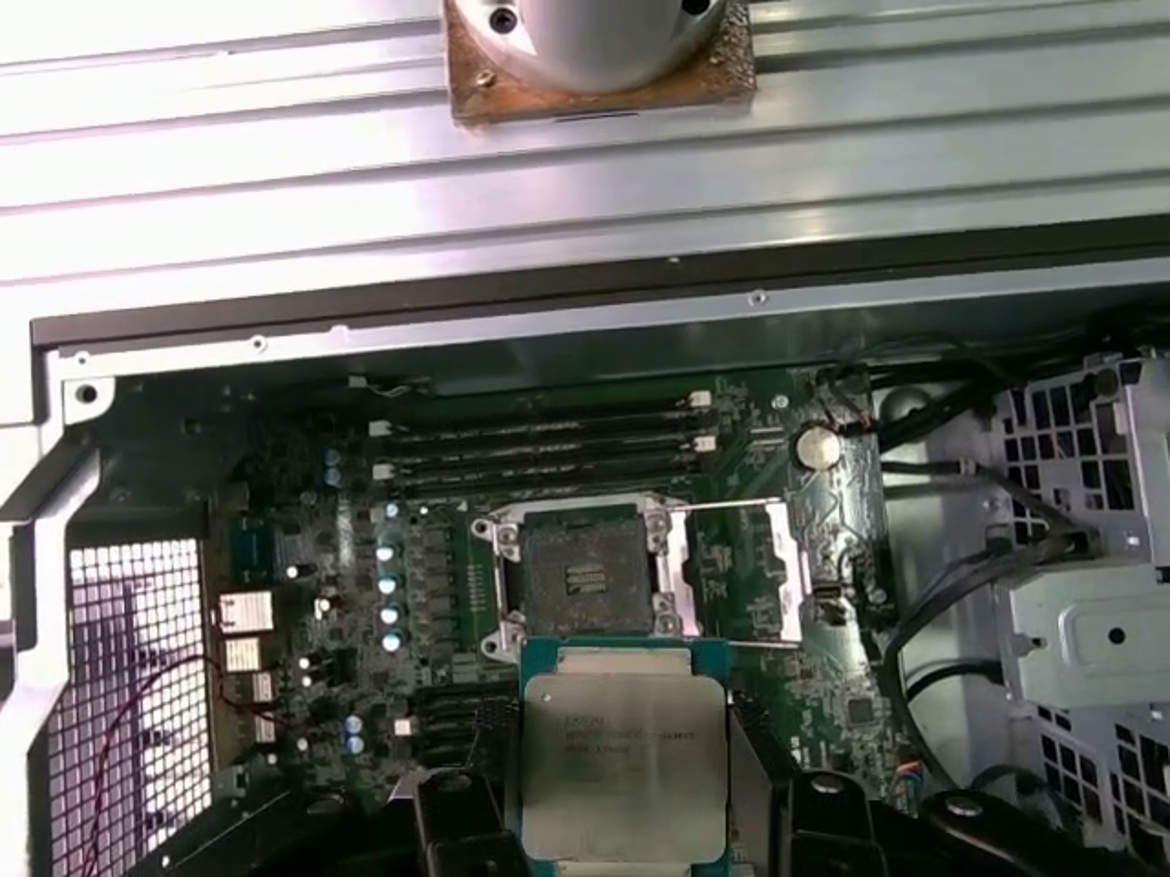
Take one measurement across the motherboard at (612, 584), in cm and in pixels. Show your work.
Actual size ≈ 30.2 cm
Opposite edges: (223, 590), (888, 580)
Apparent size = √((888 − 223)² + (590 − 580)²) = 665 px
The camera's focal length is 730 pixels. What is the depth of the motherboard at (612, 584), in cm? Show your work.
Distance = focal length × actual size / apparent size = 730 × 30.2 / 665 = 33.2 cm
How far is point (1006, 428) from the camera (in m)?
0.343
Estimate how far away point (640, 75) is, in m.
0.357
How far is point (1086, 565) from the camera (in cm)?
26.3
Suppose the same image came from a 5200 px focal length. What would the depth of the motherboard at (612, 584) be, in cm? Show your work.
Distance = focal length × actual size / apparent size = 5200 × 30.2 / 665 = 236.2 cm
